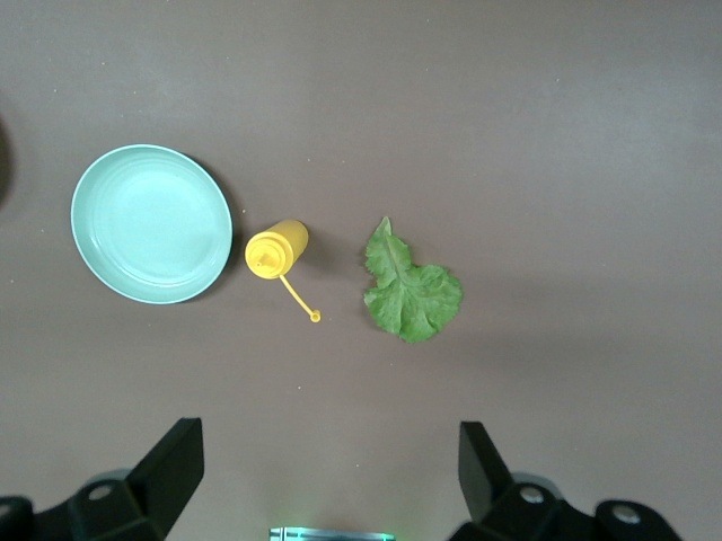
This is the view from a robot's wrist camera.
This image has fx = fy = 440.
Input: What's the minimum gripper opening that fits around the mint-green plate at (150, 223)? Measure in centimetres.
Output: Around 19.9 cm, I'd say.
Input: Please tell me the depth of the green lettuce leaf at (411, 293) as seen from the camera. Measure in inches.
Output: Roughly 22.6 in from the viewpoint.
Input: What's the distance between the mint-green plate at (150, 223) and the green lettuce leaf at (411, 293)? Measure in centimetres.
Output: Looks like 34.8 cm.
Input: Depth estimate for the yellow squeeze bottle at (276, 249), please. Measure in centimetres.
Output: Roughly 41.6 cm.
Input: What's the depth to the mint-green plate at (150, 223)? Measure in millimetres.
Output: Roughly 556 mm.
